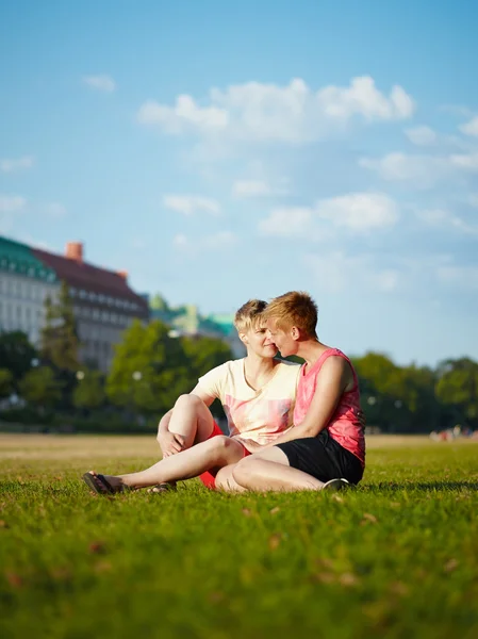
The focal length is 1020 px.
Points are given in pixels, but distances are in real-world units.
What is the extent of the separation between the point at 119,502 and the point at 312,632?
176 inches

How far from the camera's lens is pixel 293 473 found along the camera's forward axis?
780cm

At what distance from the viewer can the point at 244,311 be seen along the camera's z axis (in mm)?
8883

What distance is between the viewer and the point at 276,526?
19.1 ft

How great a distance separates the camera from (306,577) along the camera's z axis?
4312 mm

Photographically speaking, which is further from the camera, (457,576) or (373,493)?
(373,493)

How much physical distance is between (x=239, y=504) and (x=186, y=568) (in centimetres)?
264

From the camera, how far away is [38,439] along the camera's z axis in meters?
52.3

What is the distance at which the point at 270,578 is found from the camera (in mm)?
4262

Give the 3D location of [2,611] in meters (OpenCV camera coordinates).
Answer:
(-0.90, 1.11, 3.89)

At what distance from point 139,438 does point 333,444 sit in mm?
56271

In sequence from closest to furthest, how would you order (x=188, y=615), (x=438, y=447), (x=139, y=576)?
(x=188, y=615) → (x=139, y=576) → (x=438, y=447)

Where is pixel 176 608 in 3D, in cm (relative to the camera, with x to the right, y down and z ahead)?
(-23, 106, 374)

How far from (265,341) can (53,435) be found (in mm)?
61566

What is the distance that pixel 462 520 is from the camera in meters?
6.28

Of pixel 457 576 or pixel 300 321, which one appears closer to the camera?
pixel 457 576

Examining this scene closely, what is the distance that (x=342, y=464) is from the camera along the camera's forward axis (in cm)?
802

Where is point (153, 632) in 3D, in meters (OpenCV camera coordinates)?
(-0.29, 1.06, 3.45)

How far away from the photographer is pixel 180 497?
8.14m

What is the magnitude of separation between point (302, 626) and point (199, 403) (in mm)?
5336

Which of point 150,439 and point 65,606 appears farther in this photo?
point 150,439

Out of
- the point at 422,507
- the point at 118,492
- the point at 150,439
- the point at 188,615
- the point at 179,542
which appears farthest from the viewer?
the point at 150,439

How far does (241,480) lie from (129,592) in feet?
13.0
